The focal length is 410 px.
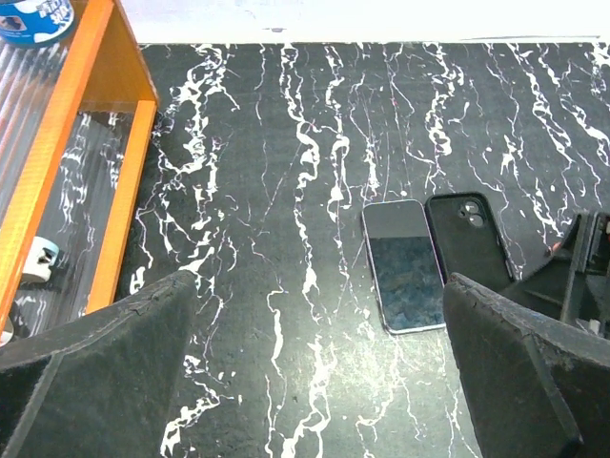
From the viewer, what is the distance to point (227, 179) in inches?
19.16

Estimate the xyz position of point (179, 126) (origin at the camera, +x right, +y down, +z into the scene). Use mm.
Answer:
(-155, -127, 520)

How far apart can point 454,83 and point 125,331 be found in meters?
0.57

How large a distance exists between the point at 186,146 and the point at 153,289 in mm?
414

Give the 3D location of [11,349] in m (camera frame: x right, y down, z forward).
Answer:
(-0.057, 0.024, 0.082)

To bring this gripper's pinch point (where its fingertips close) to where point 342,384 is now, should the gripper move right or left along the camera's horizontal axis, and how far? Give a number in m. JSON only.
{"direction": "right", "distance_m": 0.031}

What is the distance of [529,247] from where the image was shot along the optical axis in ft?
1.49

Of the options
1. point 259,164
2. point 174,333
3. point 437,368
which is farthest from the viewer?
point 259,164

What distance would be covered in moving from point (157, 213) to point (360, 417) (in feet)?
0.99

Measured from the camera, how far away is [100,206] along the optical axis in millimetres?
462

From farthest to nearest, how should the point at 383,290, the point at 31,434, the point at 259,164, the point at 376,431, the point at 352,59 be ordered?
1. the point at 352,59
2. the point at 259,164
3. the point at 383,290
4. the point at 376,431
5. the point at 31,434

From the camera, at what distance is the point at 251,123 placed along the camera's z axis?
0.52 meters

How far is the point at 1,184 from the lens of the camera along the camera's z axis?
318 millimetres

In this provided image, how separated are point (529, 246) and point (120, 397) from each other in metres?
0.47

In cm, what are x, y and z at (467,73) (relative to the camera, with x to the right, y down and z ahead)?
(23.1, -21.9, 57.2)

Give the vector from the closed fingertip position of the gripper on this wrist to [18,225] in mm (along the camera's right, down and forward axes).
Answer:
(-195, -21, 131)

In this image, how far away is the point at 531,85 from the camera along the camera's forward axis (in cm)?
56.4

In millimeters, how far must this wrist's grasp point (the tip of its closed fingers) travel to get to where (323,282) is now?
286

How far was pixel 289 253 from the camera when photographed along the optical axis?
1.467ft

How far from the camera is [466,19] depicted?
0.59m

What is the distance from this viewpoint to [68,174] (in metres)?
0.47

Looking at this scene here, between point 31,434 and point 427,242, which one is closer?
point 31,434

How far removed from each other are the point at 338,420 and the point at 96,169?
1.240 feet

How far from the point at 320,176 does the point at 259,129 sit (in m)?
0.10

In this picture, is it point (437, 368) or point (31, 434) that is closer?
point (31, 434)

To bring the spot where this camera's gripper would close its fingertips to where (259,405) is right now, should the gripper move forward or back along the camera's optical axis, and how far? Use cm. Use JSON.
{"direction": "forward", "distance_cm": 23.1}

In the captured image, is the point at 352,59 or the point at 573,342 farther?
the point at 352,59
